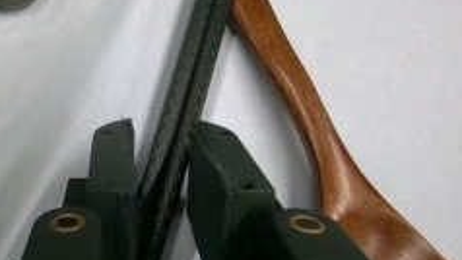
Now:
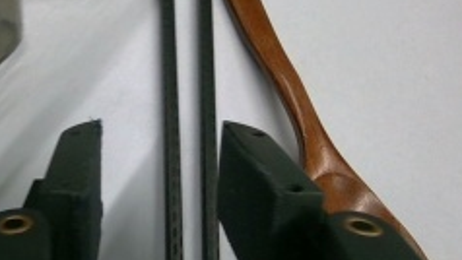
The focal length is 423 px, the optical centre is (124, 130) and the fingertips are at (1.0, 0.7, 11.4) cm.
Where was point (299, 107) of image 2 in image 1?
[311, 121]
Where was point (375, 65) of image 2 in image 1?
[406, 34]
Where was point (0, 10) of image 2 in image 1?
out of view
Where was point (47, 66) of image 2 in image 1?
[4, 115]
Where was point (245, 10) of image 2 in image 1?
out of view
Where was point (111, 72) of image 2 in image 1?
[85, 107]
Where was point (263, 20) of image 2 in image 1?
[260, 2]
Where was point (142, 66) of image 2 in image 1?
[122, 92]
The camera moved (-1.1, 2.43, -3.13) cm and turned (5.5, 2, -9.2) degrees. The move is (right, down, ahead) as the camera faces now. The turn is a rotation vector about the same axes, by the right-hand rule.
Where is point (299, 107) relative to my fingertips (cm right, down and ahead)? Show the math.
Same point in image 1: (311, 121)
Lens distortion: small
Corrected for the turn = (311, 121) rotated by (-5.5, -2, 9.2) degrees = (291, 190)
Shift in y = 190 − 107 = 83 px
Pixels from centre = 190 − 130 = 60 px
Depth = (focal length × move down − pixels from centre × move ahead) ÷ shift = (423 × 2.43 − 60 × (-3.13)) ÷ 83 = (1027.89 − (-187.8)) ÷ 83 = 1215.69 ÷ 83 = 14.6 cm
Right of the camera = (x − centre x) × depth ÷ focal length = (299 − 124) × 14.6 ÷ 423 = 6.0 cm
Down from the camera = (y − centre y) × depth ÷ focal length = (107 − 130) × 14.6 ÷ 423 = -0.8 cm
From the fingertips = (right, down, depth) − fingertips = (6.0, -0.8, 14.6) − (1.0, 0.7, 11.4) = (5.0, -1.5, 3.2) cm
Between the fingers? no
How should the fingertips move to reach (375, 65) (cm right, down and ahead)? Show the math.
Same point in image 1: (406, 34)
Lens distortion: small
Corrected for the turn = (406, 34) rotated by (-5.5, -2, 9.2) degrees = (390, 121)
Shift in y = 121 − 65 = 56 px
Pixels from centre = 121 − 130 = -9 px
Depth = (focal length × move down − pixels from centre × move ahead) ÷ shift = (423 × 2.43 − (-9) × (-3.13)) ÷ 56 = (1027.89 − 28.17) ÷ 56 = 999.72 ÷ 56 = 17.9 cm
Right of the camera = (x − centre x) × depth ÷ focal length = (375 − 124) × 17.9 ÷ 423 = 10.6 cm
Down from the camera = (y − centre y) × depth ÷ focal length = (65 − 130) × 17.9 ÷ 423 = -2.8 cm
From the fingertips = (right, down, depth) − fingertips = (10.6, -2.8, 17.9) − (1.0, 0.7, 11.4) = (9.6, -3.5, 6.5) cm
Between the fingers? no
